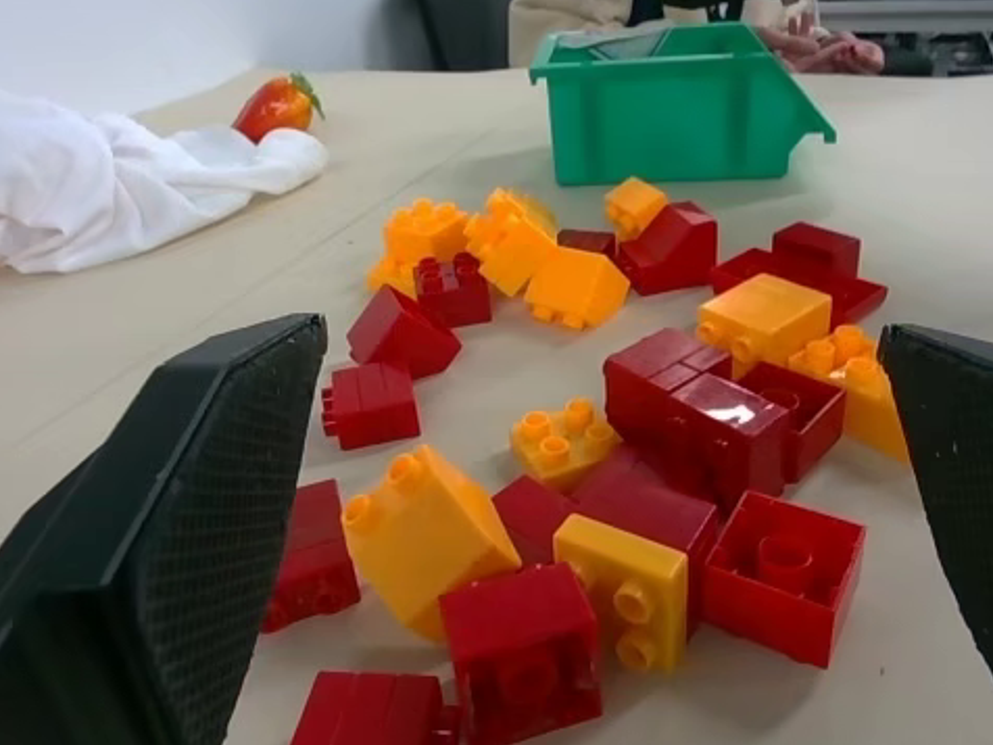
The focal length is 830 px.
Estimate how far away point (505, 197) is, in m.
0.375
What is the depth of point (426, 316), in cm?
33.4
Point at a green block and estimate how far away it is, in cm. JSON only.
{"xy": [710, 122], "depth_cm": 48.4}
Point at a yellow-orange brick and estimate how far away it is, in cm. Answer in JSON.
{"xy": [424, 535], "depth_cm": 20.2}
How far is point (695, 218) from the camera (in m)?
0.371
